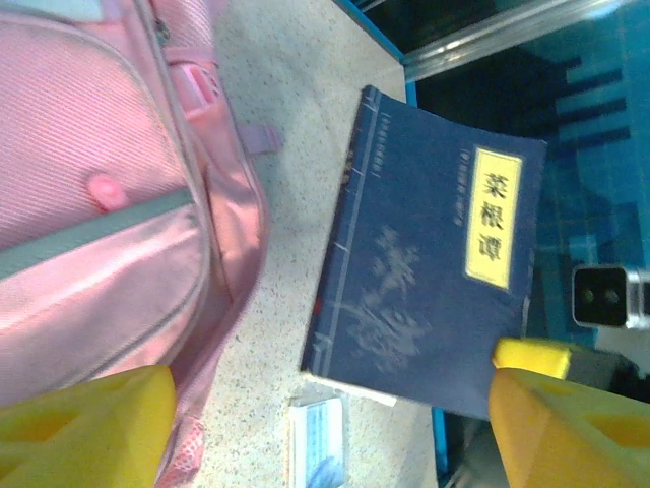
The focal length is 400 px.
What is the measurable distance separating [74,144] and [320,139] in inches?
12.31

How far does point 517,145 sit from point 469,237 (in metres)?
0.080

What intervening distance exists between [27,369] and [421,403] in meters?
0.176

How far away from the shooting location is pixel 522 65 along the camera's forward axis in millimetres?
637

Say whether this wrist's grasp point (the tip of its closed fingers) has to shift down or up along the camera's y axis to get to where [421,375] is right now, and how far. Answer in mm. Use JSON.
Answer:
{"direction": "down", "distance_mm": 36}

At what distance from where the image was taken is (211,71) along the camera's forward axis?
267 mm

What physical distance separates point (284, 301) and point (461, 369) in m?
0.199

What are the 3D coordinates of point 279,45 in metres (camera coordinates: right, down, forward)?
(-0.048, -0.211, 0.419)

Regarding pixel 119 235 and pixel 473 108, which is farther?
pixel 473 108

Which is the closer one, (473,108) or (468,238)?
(468,238)

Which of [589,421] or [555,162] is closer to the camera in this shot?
[589,421]

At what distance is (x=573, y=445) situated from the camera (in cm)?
6.3

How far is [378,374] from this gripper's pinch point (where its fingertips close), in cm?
11.4

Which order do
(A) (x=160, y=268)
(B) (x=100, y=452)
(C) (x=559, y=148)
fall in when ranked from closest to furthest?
(B) (x=100, y=452), (A) (x=160, y=268), (C) (x=559, y=148)

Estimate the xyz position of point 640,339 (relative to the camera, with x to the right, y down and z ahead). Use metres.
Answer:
(0.204, 0.062, 0.253)

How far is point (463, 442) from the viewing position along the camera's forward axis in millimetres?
657

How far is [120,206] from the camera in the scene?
183mm

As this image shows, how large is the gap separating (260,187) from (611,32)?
60.8cm

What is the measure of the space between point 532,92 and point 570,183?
161 mm

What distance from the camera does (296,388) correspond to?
1.245 feet

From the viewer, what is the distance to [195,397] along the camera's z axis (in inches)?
8.45

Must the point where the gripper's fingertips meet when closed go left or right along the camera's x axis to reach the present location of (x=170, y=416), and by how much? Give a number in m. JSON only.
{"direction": "left", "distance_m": 0.038}

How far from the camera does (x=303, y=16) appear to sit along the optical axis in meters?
0.460

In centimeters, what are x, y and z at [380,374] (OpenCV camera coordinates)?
(2.8, 6.6, 20.0)

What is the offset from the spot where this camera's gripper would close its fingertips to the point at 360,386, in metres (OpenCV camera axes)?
(0.016, 0.036, 0.101)

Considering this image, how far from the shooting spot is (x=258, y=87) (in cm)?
38.5

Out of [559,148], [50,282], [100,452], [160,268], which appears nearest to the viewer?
[100,452]
